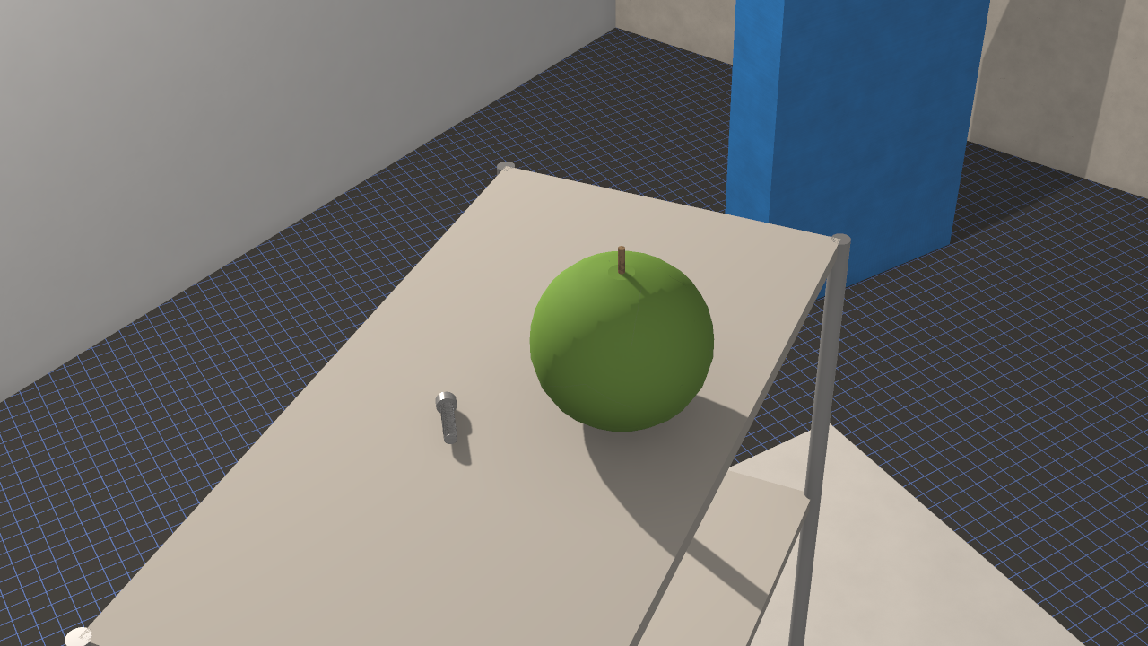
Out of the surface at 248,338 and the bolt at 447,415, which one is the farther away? The surface at 248,338.
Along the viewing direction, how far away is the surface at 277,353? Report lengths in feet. 9.7 ft.
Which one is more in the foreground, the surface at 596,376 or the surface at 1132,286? The surface at 596,376.
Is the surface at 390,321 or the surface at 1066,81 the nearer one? The surface at 390,321.
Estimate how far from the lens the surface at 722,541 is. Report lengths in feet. 2.3 ft.
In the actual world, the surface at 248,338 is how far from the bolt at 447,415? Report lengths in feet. 8.4 ft.
